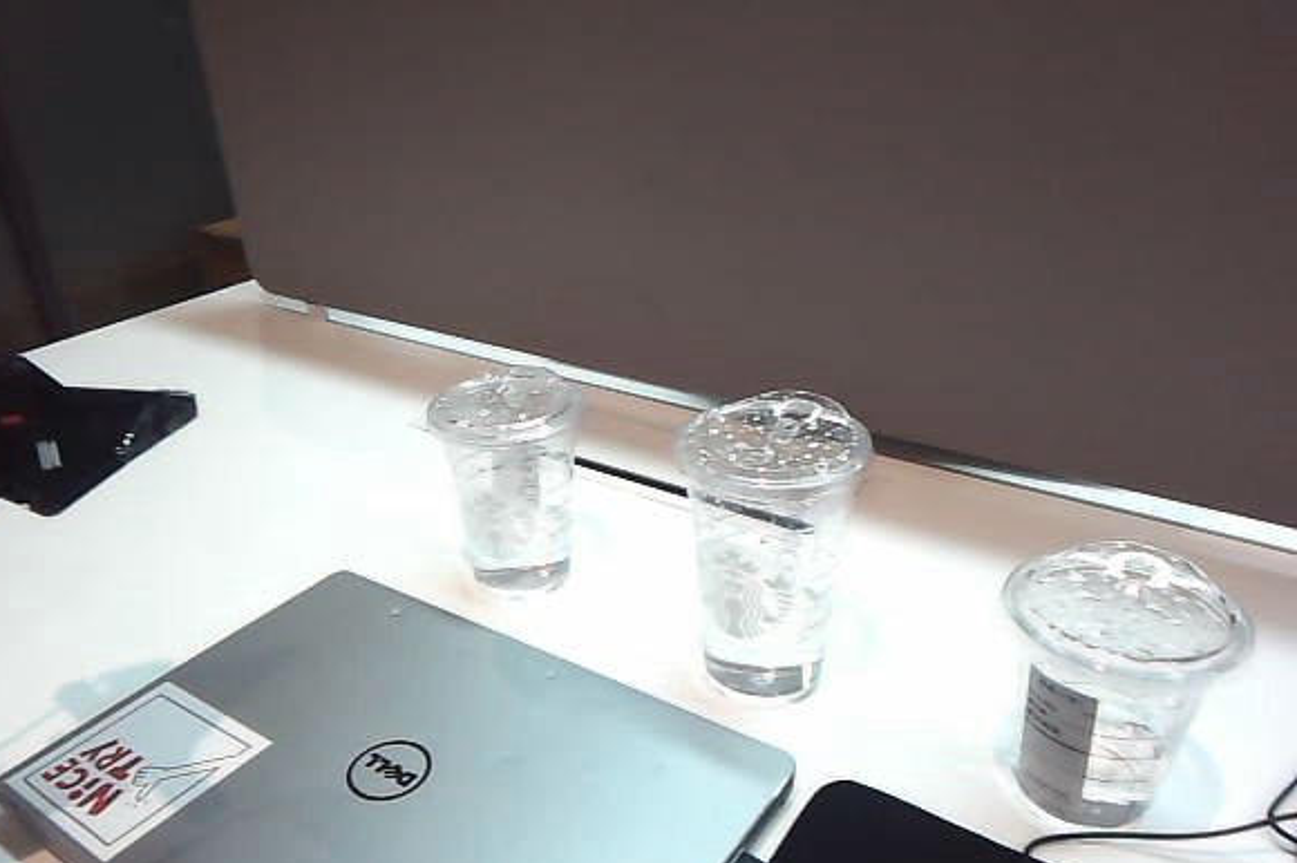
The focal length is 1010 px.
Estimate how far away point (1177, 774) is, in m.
0.493
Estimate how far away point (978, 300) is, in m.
0.693
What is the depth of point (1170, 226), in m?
0.602
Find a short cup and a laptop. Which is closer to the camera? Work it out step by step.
Short cup: pixel (1119, 683), depth ≈ 41.1 cm
Laptop: pixel (425, 785), depth ≈ 48.0 cm
Comparison: 41.1 < 48.0
Closer: short cup
